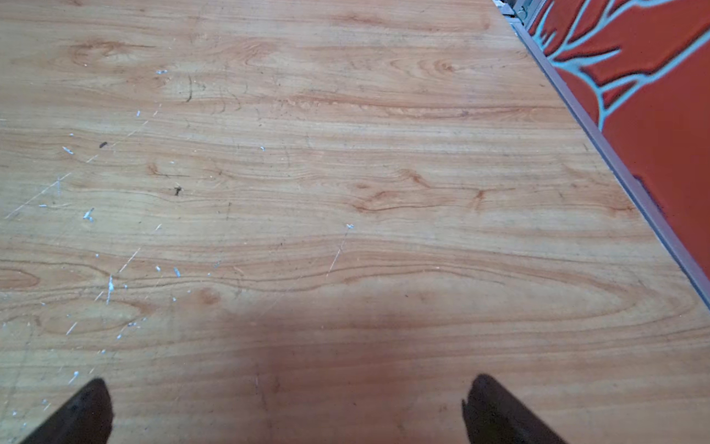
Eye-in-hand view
Q1. Between the point at (259, 372) and the point at (421, 400), what's the distance in inches? Digits only.
A1. 2.8

Q2. quick check: the point at (421, 400) or the point at (625, 248) closer to cam?
A2. point at (421, 400)

Q3. Tell me the distance from the viewpoint to the point at (515, 274). Use inches. Digits only.
A3. 8.7

Q4. How much distance separates the camera from the point at (289, 316) in inches? Digits only.
A4. 7.0

Q5. Where along the depth axis is the point at (127, 279), counting from the camera in inches? Digits only.
A5. 6.5

Q6. Which one is closer to the lens, the point at (259, 372) or the point at (559, 56), in this image?
A6. point at (259, 372)

